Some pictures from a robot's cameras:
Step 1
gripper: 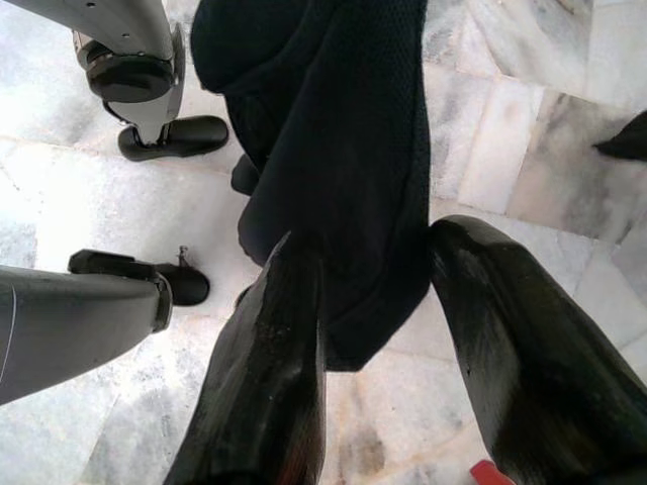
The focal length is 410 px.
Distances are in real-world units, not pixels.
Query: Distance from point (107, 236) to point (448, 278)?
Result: 0.730 m
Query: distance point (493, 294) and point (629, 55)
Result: 1.153 m
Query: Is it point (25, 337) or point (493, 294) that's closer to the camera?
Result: point (493, 294)
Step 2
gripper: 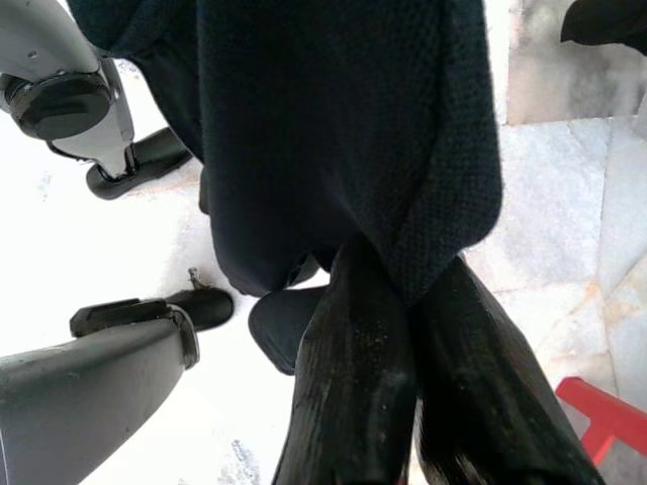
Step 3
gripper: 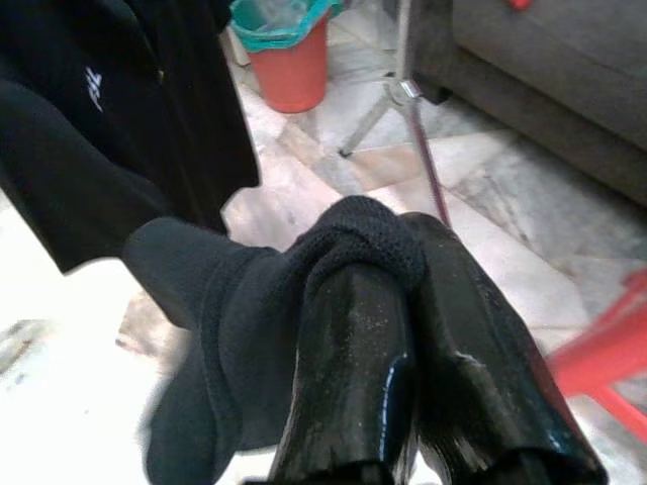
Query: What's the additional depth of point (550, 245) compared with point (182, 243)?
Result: 0.695 m
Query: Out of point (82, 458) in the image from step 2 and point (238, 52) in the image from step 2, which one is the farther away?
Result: point (82, 458) in the image from step 2
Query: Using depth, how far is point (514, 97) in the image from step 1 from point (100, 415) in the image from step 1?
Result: 0.997 m
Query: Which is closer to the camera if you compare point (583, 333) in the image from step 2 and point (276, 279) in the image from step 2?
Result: point (276, 279) in the image from step 2
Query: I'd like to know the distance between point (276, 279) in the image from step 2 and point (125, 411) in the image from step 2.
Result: 0.150 m
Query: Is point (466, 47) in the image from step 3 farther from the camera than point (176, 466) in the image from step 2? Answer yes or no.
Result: yes
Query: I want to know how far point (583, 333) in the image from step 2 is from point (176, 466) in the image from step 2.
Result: 0.771 m
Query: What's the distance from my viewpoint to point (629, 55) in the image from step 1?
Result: 0.913 m
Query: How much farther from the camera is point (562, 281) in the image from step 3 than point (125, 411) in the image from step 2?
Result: 0.559 m
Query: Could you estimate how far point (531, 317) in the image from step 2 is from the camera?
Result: 0.764 m
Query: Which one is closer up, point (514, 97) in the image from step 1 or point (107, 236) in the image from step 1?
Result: point (107, 236) in the image from step 1
